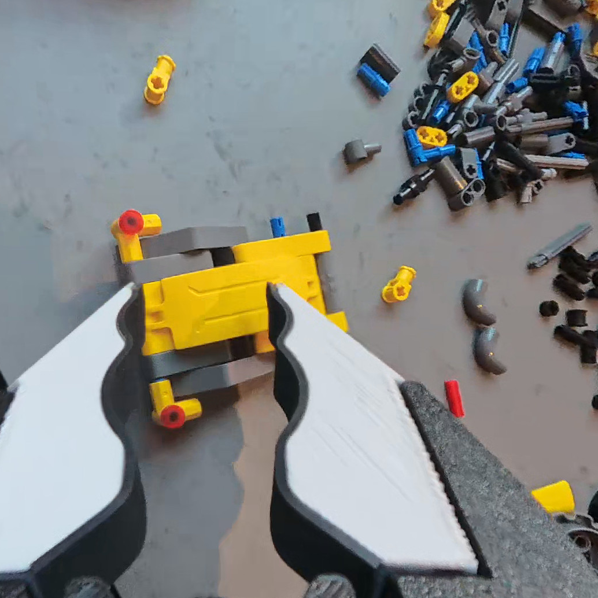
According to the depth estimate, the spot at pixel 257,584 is 0.17 metres from the camera.
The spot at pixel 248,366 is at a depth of 0.16 metres.
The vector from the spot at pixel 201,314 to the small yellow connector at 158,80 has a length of 0.09 metres.
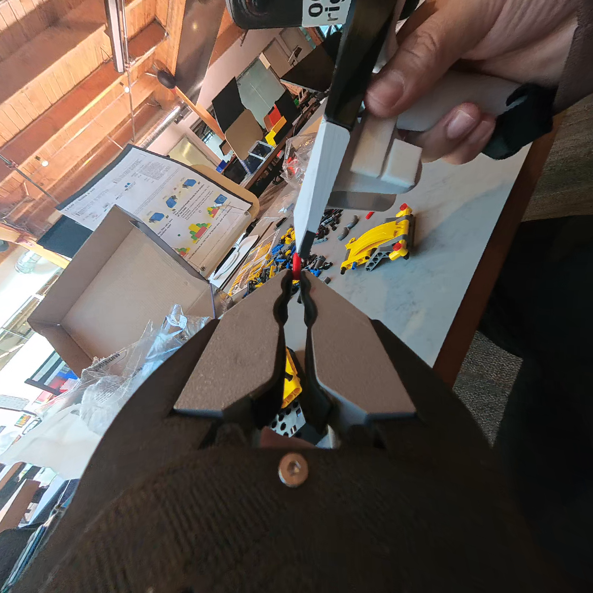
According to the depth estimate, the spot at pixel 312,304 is 0.10 metres from the camera.
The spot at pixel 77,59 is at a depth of 3.68 metres.
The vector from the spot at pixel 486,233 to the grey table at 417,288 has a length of 0.06 metres.
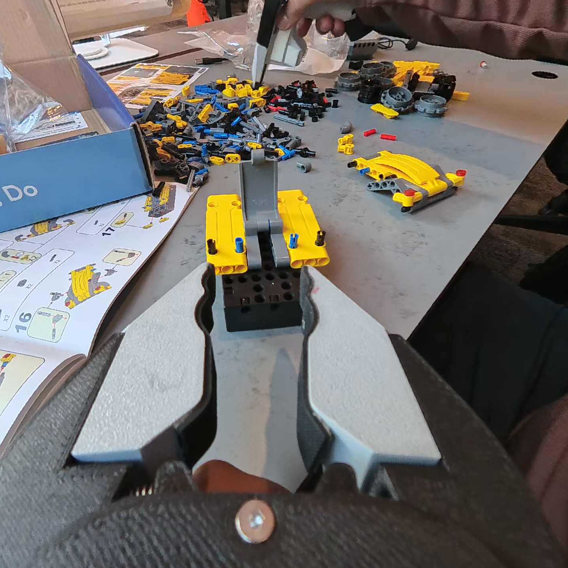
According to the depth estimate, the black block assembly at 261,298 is 0.18 metres from the camera.
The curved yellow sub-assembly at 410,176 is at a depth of 0.29 metres.
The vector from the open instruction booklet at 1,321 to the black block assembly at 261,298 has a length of 0.15 metres.
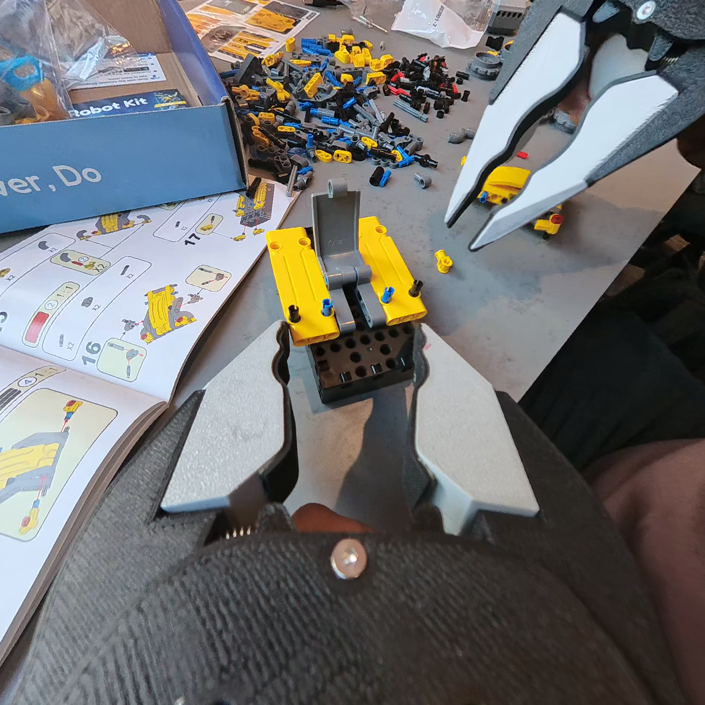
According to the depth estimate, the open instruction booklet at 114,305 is 0.16 metres from the camera.
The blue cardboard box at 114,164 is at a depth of 0.18 metres.
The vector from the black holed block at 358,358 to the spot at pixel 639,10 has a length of 0.19 metres.
